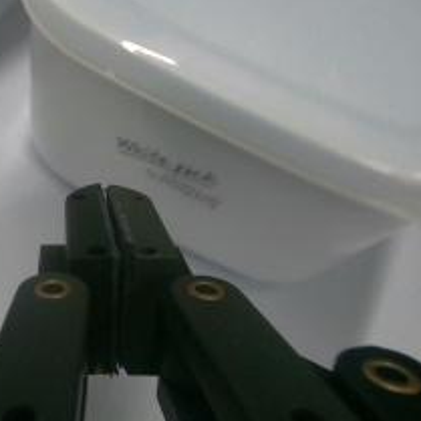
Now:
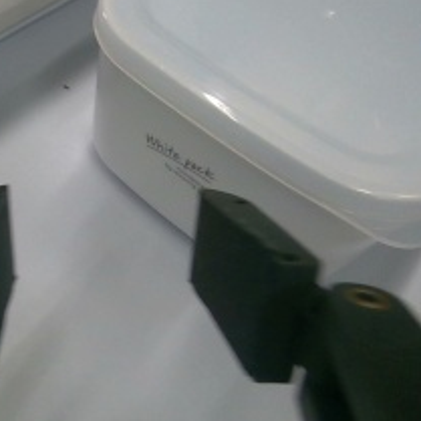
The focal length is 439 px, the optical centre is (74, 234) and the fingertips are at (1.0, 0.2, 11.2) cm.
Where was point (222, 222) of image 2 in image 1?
[168, 315]
